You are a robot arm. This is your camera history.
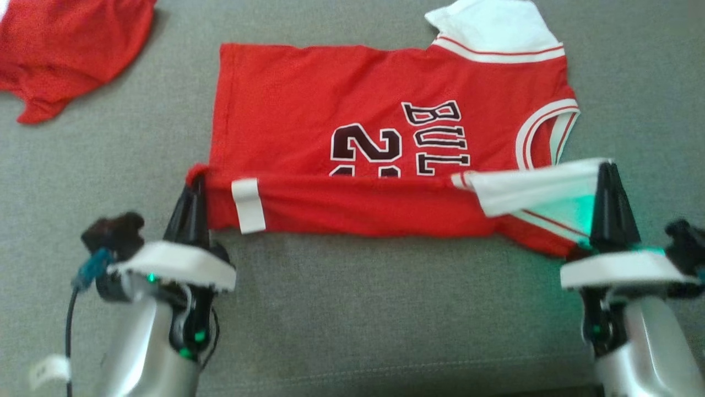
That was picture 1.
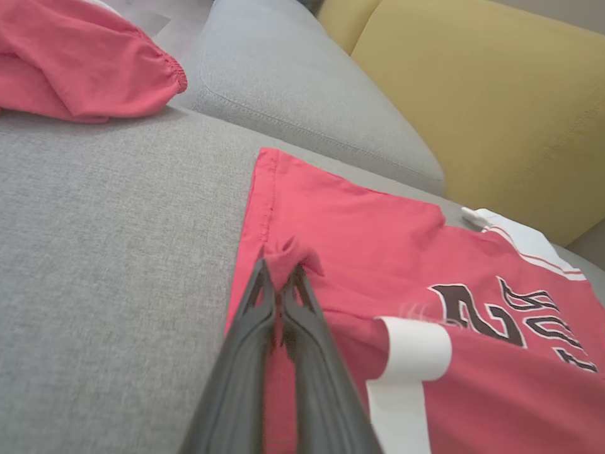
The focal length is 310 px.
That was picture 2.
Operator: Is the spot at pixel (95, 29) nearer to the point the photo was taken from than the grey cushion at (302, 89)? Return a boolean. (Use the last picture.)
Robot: True
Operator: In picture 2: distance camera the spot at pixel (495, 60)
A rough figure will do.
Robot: Around 71 cm
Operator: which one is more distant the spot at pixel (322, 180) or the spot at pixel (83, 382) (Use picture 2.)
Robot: The spot at pixel (322, 180)
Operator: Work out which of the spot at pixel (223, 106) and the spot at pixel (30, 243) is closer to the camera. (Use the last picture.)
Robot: The spot at pixel (30, 243)
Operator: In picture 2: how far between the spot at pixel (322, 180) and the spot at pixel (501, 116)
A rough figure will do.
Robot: Around 56 cm
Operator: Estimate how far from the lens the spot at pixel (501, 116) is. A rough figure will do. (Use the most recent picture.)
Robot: Around 65 cm
